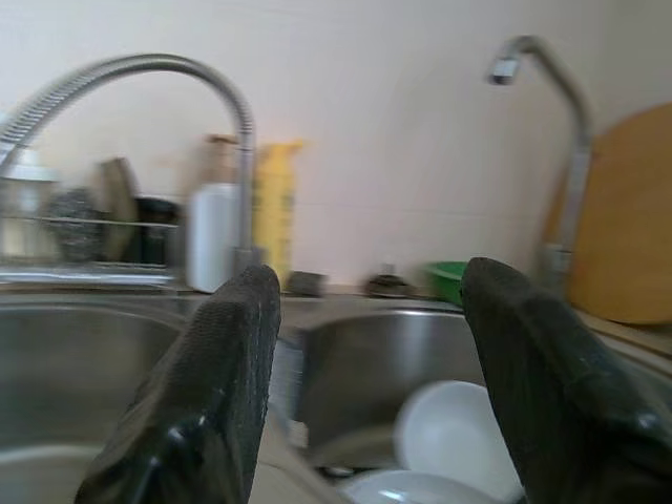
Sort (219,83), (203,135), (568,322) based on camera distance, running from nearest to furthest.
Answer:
(568,322)
(219,83)
(203,135)

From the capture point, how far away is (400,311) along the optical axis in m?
0.53

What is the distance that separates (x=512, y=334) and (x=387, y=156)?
546 mm

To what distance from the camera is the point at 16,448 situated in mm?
410

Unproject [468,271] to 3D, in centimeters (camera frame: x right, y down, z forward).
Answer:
(3.1, 0.6, 10.1)

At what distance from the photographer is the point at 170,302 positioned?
459mm

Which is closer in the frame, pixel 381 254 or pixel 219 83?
pixel 219 83

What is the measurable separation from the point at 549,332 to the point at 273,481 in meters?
0.18

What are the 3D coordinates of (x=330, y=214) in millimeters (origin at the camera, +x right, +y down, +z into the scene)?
(-9, -44, 586)

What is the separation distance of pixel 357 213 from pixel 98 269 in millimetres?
329

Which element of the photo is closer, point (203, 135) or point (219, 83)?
point (219, 83)

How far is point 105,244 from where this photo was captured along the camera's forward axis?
0.48m

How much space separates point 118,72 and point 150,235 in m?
0.19

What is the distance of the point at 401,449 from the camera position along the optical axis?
1.476 feet

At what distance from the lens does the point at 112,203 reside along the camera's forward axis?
476mm

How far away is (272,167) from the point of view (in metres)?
0.53

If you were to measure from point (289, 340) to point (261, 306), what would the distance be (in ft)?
1.10

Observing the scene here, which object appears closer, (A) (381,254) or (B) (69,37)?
(B) (69,37)

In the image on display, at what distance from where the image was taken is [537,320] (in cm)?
6.8

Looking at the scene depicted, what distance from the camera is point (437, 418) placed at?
18.22 inches

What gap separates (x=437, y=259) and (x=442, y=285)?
58mm

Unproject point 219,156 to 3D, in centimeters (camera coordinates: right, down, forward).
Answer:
(-14.6, -11.2, 52.8)

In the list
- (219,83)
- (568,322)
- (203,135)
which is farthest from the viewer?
(203,135)
